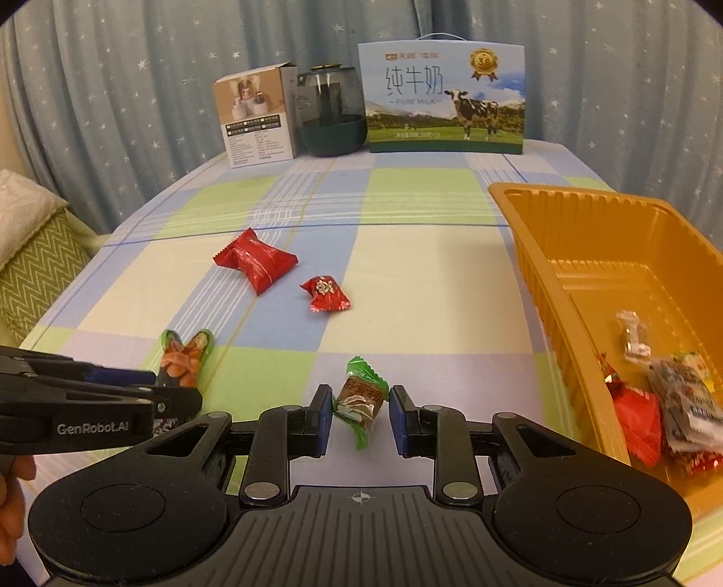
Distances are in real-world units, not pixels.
The spot at x=134, y=104 from the spot at x=419, y=48, distance?
=> 0.810 m
Taking depth into account, what's the distance between the spot at x=436, y=73 and the spot at x=306, y=195?
=> 0.298 m
depth from camera for the spot at x=490, y=282
=> 0.263 m
What's the range from the camera to the spot at x=113, y=197?
=> 0.915 m
